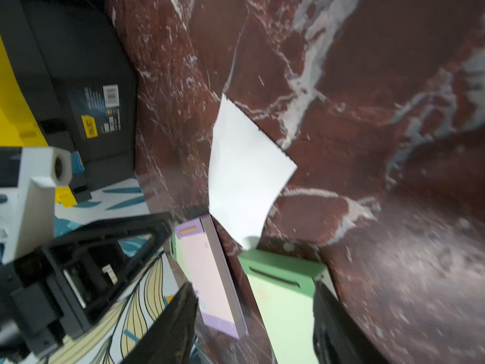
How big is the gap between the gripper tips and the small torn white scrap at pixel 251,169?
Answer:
10.1 centimeters.
